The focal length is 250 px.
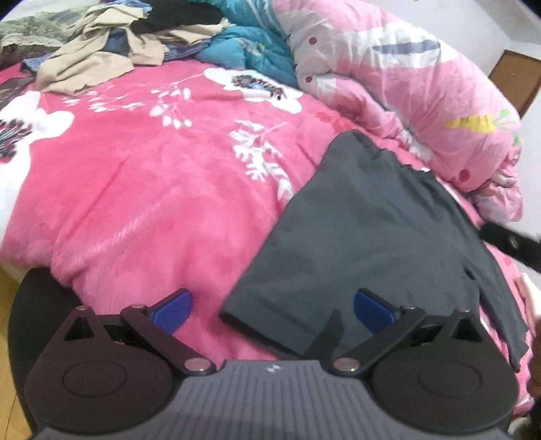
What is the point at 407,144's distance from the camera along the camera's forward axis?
0.611m

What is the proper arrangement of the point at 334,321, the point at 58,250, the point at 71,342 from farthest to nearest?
the point at 334,321
the point at 58,250
the point at 71,342

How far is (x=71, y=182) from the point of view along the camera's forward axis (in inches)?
4.99

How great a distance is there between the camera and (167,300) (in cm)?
10.5

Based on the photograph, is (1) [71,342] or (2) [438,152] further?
(2) [438,152]

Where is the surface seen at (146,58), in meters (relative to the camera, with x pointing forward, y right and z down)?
(0.336, -0.224, -0.313)

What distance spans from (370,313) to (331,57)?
1.991 feet

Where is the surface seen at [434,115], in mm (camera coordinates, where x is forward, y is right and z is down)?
(546, 469, -329)

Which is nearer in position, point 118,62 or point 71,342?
point 71,342

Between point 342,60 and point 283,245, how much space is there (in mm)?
562

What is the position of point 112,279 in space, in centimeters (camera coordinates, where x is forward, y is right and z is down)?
(11.3, -8.3, 2.5)

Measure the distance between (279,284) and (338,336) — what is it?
0.050m

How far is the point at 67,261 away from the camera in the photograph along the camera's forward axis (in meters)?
0.104

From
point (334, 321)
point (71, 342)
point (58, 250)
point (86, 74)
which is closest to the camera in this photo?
point (71, 342)

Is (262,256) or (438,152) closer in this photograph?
(262,256)

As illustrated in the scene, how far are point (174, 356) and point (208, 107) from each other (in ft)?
1.033

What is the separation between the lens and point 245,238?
17.8cm

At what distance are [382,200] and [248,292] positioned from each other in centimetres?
22.9

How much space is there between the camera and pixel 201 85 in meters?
0.349

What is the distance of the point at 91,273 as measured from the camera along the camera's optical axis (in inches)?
4.28

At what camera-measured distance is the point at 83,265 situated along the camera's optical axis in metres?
0.108

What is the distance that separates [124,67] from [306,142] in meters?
0.317

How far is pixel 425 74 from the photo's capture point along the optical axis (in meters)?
0.490
